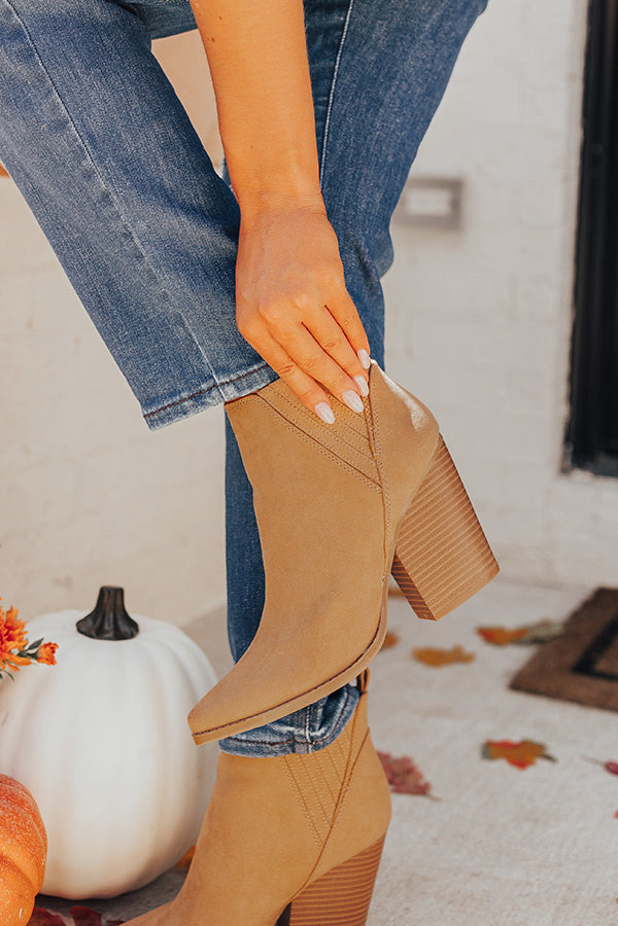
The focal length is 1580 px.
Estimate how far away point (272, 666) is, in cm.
86.7
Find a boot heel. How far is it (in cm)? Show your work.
Position in the image: (441, 543)
Endpoints: (437, 619), (441, 436)
Span in the image = sqrt((441 - 437)^2 + (619 - 436)^2) = 183 px
Physical span ≈ 11.0 cm
Distance = focal length * physical span / span in the image = 1580 * 11.0 / 183 = 95.0 cm
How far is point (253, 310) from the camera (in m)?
0.847
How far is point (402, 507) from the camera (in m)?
0.909
